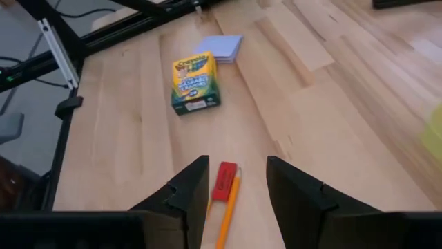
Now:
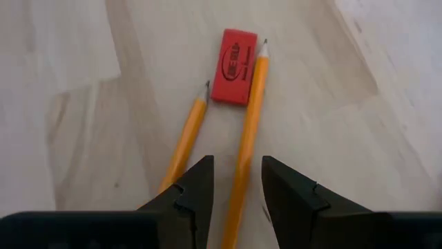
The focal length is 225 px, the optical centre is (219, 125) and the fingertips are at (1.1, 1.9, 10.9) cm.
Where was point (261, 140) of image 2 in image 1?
[233, 218]
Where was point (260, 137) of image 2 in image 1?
[233, 217]
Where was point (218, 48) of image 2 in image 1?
[217, 172]
